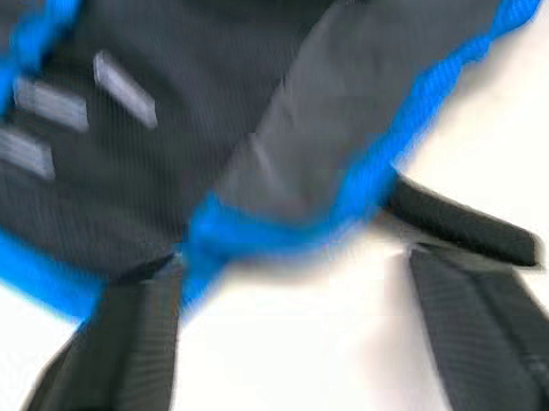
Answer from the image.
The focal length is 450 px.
**What's your best estimate of how long the strap at pixel (x=462, y=218) is?**
3.4 centimetres or so.

**What distance separates the strap at pixel (x=462, y=218) from the camera?**
Approximately 10.0 centimetres.

